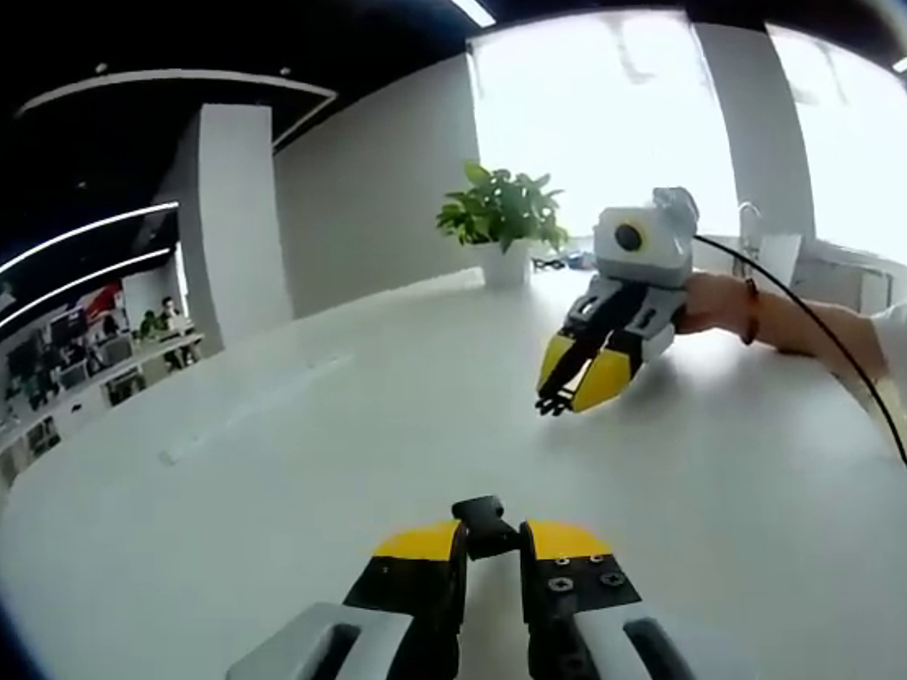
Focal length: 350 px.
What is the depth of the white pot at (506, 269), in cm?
95.3
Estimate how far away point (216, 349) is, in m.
2.131
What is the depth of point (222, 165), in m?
1.789
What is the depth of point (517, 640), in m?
0.094
